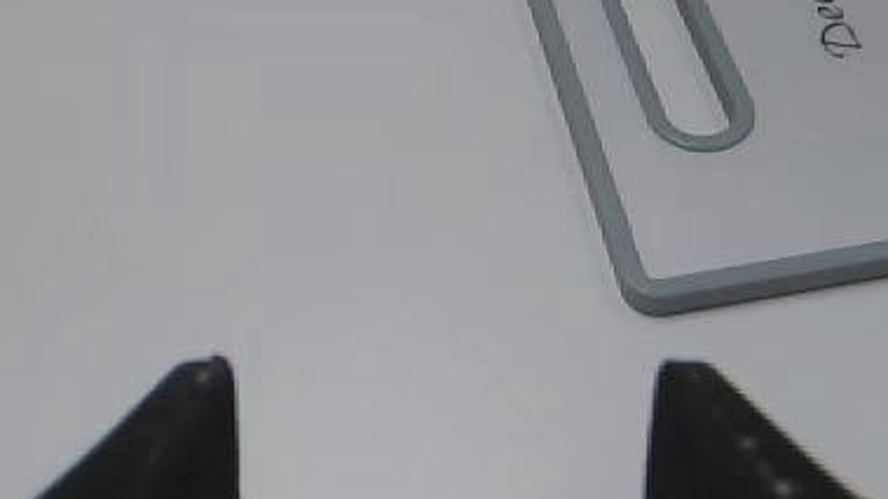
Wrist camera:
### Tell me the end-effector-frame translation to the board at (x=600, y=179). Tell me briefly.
Move 6.2 centimeters right, 8.6 centimeters down and 28.2 centimeters forward.

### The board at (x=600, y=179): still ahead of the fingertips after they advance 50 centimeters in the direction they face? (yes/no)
No

